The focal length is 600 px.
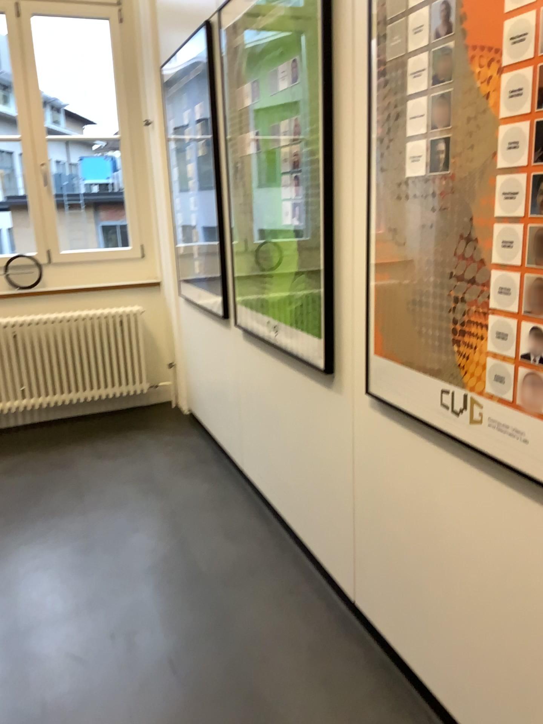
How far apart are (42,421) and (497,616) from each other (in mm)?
3349

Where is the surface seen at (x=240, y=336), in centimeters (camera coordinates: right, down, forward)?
(-13, -8, 267)

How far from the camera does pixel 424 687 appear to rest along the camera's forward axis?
67.0 inches

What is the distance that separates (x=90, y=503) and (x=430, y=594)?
6.10 ft

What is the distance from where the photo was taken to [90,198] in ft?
13.3

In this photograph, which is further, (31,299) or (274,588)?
(31,299)

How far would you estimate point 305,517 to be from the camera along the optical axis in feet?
7.61

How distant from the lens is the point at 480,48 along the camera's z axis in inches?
44.8

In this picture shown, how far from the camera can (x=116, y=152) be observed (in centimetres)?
402

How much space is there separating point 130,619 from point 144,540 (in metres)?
0.50

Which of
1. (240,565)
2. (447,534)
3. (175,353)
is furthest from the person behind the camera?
(175,353)

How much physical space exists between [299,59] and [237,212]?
72 centimetres

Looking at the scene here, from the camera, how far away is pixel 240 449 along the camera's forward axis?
293cm

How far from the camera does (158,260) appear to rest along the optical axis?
13.6ft

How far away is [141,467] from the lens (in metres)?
3.31

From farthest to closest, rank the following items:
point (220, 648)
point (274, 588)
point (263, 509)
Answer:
point (263, 509), point (274, 588), point (220, 648)

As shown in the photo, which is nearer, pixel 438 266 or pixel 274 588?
pixel 438 266

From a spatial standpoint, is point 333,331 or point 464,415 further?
point 333,331

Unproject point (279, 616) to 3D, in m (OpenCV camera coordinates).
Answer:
(0.03, 0.90, 2.06)

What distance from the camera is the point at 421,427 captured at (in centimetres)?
147

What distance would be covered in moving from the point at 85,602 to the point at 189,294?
5.33 ft

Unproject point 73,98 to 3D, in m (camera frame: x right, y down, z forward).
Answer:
(-1.26, -1.64, 3.86)

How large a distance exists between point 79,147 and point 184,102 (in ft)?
4.52
